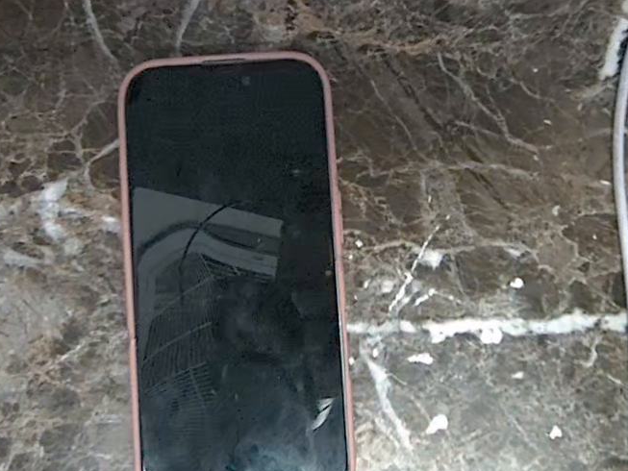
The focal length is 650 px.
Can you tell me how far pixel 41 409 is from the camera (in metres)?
0.24

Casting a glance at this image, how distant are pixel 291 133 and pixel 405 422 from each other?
107 millimetres

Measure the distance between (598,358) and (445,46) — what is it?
0.13m

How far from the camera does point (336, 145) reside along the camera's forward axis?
22.9 centimetres

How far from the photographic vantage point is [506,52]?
0.24 m

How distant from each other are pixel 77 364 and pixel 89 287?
0.03 metres

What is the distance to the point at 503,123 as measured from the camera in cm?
24.2

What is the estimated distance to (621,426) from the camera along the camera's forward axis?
245mm

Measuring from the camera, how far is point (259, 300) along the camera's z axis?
233 mm

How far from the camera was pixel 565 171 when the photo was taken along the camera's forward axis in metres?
0.24

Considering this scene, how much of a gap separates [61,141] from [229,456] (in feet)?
0.39

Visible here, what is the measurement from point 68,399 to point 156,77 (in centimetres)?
10.8

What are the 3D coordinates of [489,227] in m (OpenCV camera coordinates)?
(0.068, -0.004, 0.243)

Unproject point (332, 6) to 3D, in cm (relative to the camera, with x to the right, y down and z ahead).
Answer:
(0.8, -8.3, 24.0)

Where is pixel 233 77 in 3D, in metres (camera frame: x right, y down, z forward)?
(-0.028, -0.054, 0.231)

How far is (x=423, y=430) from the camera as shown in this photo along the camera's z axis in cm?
24.5

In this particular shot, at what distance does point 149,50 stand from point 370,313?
0.12m

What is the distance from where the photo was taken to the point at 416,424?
24.5cm
